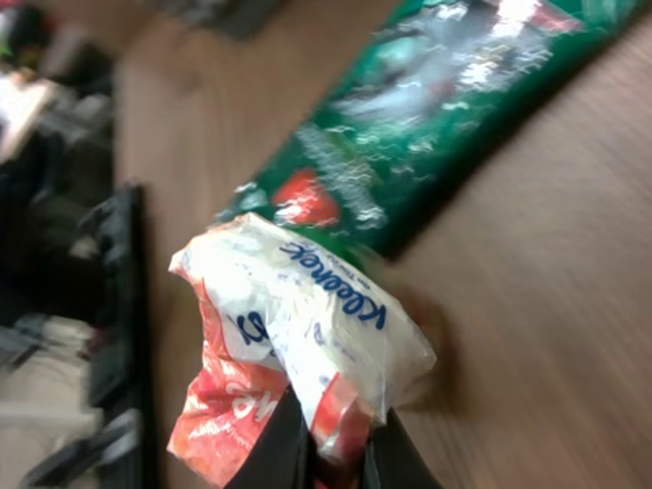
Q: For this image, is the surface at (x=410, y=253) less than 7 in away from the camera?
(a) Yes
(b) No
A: b
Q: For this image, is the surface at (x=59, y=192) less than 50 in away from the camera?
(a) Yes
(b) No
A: b
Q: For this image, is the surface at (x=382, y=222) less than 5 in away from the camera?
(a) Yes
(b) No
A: b
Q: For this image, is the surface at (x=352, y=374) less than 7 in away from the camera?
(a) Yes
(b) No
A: a
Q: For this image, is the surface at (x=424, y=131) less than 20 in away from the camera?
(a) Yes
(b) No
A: a
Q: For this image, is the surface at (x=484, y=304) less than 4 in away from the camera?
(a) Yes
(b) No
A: b
